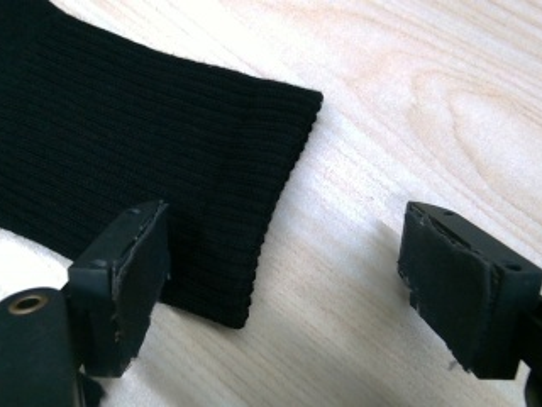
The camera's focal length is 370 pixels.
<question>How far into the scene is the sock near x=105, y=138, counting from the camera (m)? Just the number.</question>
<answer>0.117</answer>
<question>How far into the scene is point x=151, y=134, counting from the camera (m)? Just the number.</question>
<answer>0.117</answer>
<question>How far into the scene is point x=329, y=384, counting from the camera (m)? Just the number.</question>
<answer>0.100</answer>
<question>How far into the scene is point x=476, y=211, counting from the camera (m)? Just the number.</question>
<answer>0.114</answer>
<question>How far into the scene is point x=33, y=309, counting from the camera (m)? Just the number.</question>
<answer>0.059</answer>
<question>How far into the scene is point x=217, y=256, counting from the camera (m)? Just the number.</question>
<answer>0.105</answer>
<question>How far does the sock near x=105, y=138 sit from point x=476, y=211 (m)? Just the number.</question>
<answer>0.118</answer>
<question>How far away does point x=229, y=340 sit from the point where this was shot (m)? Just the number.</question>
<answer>0.102</answer>
